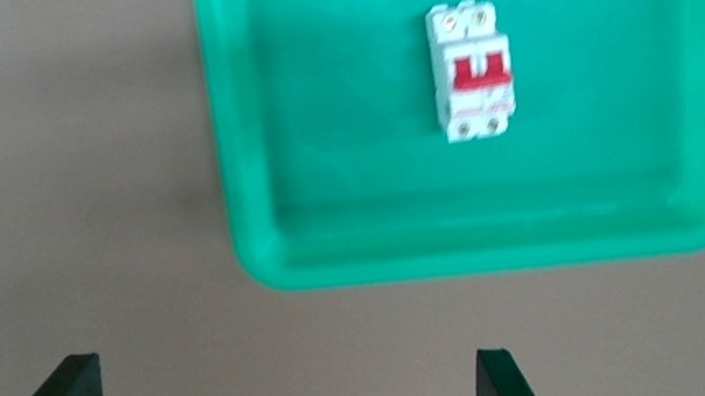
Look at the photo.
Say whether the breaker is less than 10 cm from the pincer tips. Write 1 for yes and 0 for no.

0

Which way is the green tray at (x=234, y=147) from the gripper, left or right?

left

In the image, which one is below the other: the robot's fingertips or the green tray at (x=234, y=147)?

the robot's fingertips

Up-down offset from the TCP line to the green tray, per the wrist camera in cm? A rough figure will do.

up: 2 cm

